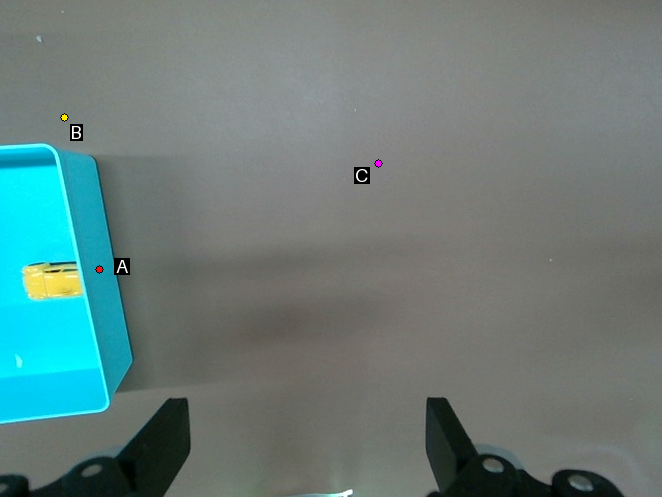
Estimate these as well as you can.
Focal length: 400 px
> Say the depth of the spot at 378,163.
21.9 inches
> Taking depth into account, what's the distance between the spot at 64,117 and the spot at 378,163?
16.0 inches
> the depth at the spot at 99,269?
19.5 inches
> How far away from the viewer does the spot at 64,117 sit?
19.8 inches
